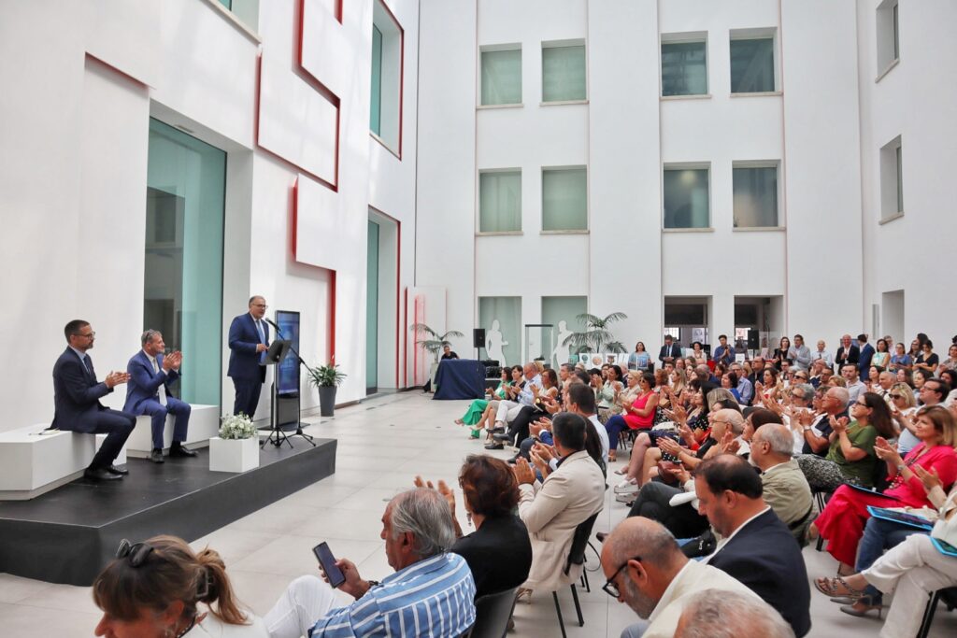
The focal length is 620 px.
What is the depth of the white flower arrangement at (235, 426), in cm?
535.2
